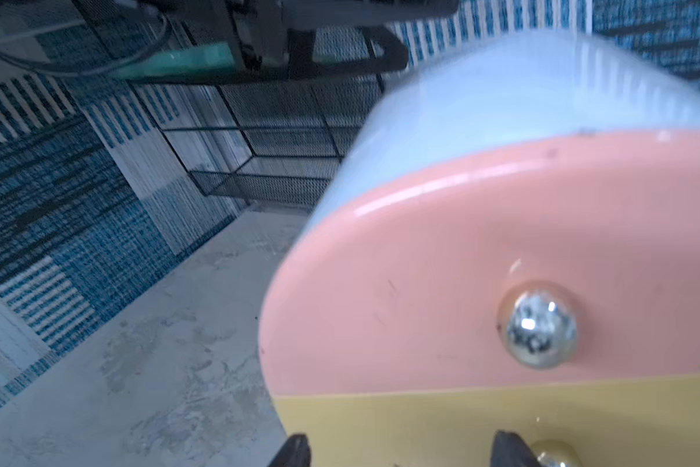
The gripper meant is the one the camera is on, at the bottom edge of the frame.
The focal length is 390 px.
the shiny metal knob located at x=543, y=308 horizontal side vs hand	right
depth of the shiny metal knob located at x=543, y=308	9.1 centimeters
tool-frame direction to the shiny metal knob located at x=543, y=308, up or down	up
